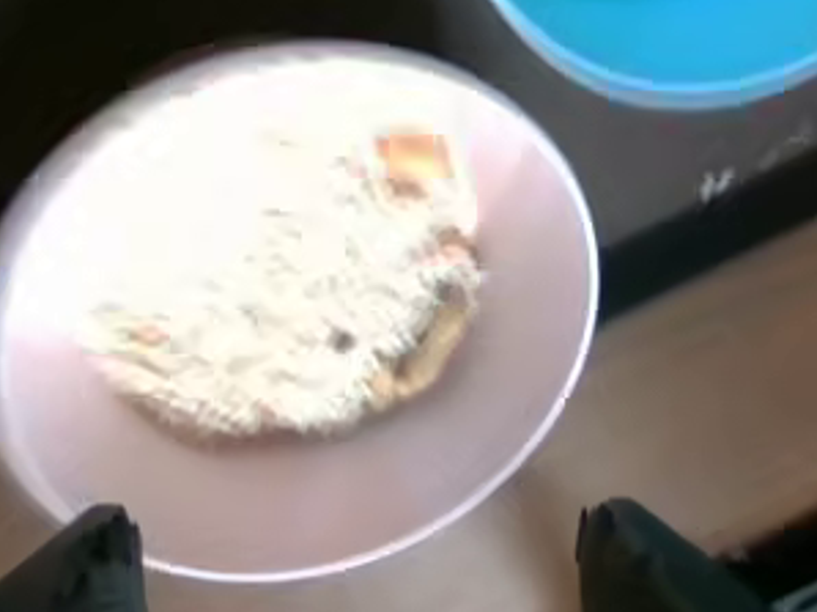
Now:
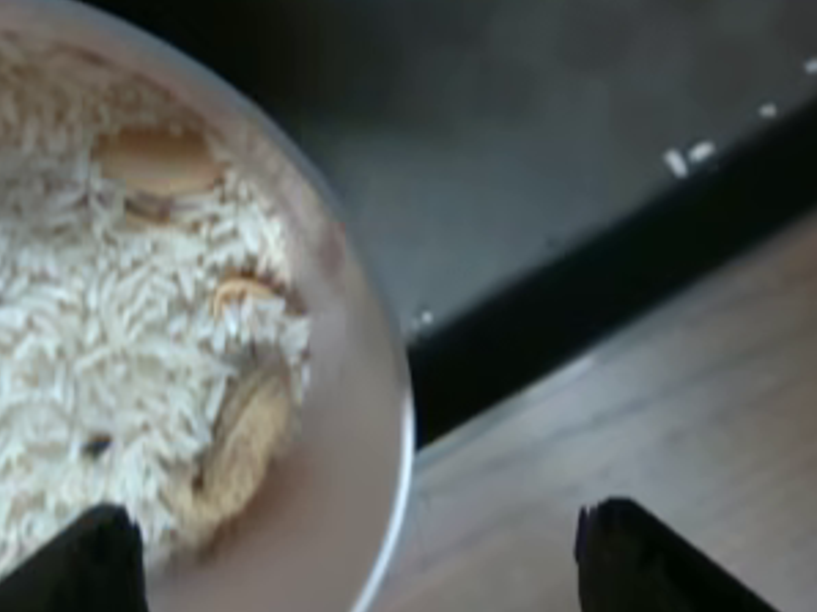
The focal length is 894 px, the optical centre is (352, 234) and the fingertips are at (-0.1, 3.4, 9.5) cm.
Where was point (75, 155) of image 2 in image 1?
[367, 148]
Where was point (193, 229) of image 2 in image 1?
[431, 207]
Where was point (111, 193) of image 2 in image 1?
[387, 178]
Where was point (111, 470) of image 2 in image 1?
[349, 359]
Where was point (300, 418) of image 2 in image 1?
[469, 334]
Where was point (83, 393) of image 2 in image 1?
[343, 308]
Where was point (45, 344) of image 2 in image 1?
[323, 273]
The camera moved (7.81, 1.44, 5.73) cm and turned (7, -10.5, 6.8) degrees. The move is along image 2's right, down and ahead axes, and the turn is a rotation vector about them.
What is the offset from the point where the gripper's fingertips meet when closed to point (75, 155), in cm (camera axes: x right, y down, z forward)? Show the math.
Same point in image 1: (367, 148)
Lens distortion: small
Corrected for the turn = (367, 148) rotated by (-7, 10.5, -6.8) degrees = (529, 246)
Shift in x = 529 - 75 = 454 px
Pixels from centre = 529 - 352 = 177 px
Depth = (focal length * move right - pixels from centre * move ahead) / shift = (894 * 7.81 - 177 * 5.73) / 454 = (6982.14 - 1014.21) / 454 = 5967.93 / 454 = 13.1 cm
Right of the camera = (x - centre x) * depth / focal length = (75 - 352) * 13.1 / 894 = -4.1 cm
Down from the camera = (y - centre y) * depth / focal length = (155 - 234) * 13.1 / 894 = -1.2 cm
Offset = (right, down, depth) - fingertips = (-4.1, -1.2, 13.1) - (-0.1, 3.4, 9.5) = (-4.0, -4.6, 3.6) cm
Between the fingers? no
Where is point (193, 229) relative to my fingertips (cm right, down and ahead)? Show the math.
Same point in image 1: (431, 207)
Lens distortion: small
Corrected for the turn = (431, 207) rotated by (-7, 10.5, -6.8) degrees = (604, 298)
Shift in x = 604 - 193 = 411 px
Pixels from centre = 604 - 352 = 252 px
Depth = (focal length * move right - pixels from centre * move ahead) / shift = (894 * 7.81 - 252 * 5.73) / 411 = (6982.14 - 1443.96) / 411 = 5538.18 / 411 = 13.5 cm
Right of the camera = (x - centre x) * depth / focal length = (193 - 352) * 13.5 / 894 = -2.4 cm
Down from the camera = (y - centre y) * depth / focal length = (229 - 234) * 13.5 / 894 = -0.1 cm
Offset = (right, down, depth) - fingertips = (-2.4, -0.1, 13.5) - (-0.1, 3.4, 9.5) = (-2.3, -3.5, 4.0) cm
Between the fingers? no
